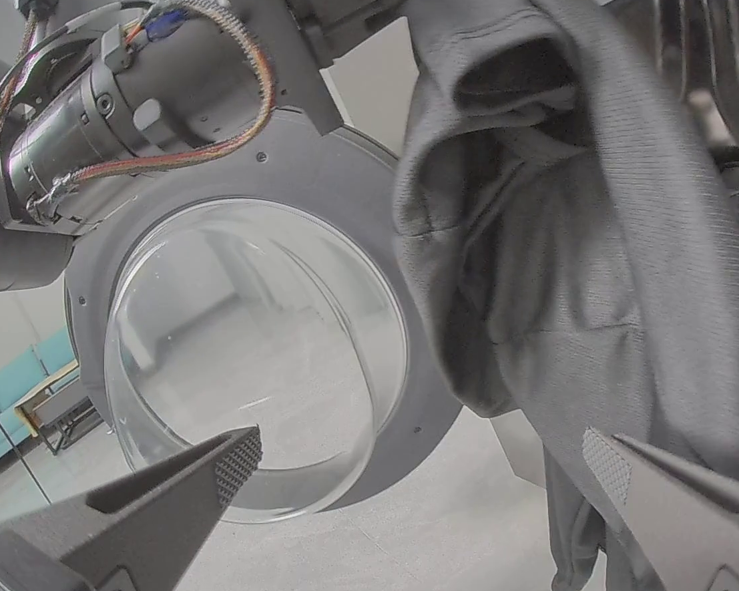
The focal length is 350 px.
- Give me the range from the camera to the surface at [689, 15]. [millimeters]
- 217 mm
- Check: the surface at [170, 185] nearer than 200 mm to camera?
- no
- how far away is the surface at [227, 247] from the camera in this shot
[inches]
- 11.8 in
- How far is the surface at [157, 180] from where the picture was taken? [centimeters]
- 28.0 cm
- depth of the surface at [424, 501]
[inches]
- 24.3 in
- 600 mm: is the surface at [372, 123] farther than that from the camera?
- no
